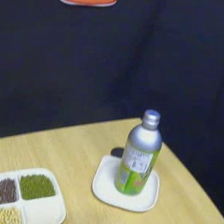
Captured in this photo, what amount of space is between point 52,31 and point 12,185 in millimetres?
405

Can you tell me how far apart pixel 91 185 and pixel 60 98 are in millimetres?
289

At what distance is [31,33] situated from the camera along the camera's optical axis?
21.01 inches

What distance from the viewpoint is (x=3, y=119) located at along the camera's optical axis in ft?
2.014

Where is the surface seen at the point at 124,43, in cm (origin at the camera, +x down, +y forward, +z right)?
(-20.7, 64.2, 4.6)

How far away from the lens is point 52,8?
1.714ft

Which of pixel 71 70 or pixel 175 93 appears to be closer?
pixel 71 70

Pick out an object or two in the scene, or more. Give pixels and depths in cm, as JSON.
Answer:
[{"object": "white coaster", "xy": [112, 192], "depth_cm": 45.9}, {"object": "green bottle", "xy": [139, 155], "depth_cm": 39.1}]

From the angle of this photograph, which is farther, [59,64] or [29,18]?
[59,64]

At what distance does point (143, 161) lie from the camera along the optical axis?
1.299ft

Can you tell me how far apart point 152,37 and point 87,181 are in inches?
18.70

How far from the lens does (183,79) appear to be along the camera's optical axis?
2.551ft

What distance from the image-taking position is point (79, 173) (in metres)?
0.501

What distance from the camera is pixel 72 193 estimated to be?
44.6 cm

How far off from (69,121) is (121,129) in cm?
14.9

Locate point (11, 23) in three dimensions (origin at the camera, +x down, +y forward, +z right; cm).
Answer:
(-23.9, 50.2, -19.4)

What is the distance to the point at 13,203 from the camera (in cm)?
38.7

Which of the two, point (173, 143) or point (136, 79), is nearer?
point (136, 79)
